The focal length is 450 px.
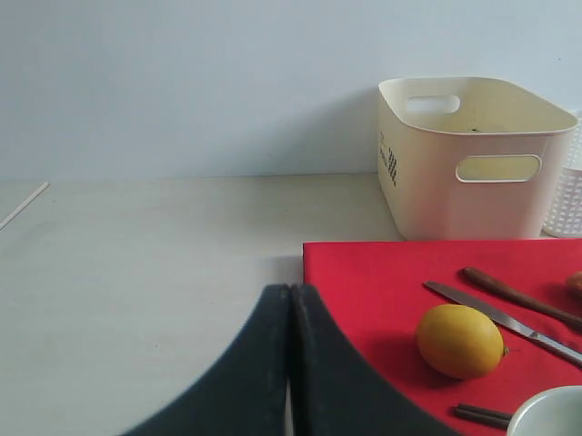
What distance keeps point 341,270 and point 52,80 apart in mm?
477

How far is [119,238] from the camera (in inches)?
21.07

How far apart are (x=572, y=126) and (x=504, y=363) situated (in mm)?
224

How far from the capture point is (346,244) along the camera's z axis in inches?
17.74

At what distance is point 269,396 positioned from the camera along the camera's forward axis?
0.068 m

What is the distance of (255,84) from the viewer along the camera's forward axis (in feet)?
2.019

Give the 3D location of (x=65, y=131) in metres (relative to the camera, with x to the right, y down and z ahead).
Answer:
(-0.321, -0.096, 0.648)

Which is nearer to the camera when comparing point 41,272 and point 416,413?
point 416,413

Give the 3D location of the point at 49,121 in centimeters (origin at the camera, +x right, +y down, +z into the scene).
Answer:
(-34.0, -10.9, 64.2)

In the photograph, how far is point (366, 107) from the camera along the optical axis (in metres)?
0.630

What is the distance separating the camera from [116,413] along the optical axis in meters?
0.323

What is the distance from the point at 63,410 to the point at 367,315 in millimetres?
239

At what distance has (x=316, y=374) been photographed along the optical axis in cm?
7.5

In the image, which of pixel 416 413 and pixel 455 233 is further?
pixel 455 233

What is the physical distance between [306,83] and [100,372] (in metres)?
0.428

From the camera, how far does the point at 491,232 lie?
1.475 ft

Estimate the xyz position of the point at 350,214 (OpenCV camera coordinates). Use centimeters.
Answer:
(7.7, 2.1, 56.3)

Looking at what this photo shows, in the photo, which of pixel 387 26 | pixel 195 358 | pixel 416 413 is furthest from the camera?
pixel 387 26

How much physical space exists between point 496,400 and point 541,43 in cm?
48.2

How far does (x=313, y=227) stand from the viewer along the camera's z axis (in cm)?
54.0

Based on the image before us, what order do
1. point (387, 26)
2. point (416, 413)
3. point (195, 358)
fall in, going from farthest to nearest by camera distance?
point (387, 26) > point (195, 358) > point (416, 413)

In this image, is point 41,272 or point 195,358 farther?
point 41,272

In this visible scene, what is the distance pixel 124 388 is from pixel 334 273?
19.6 cm
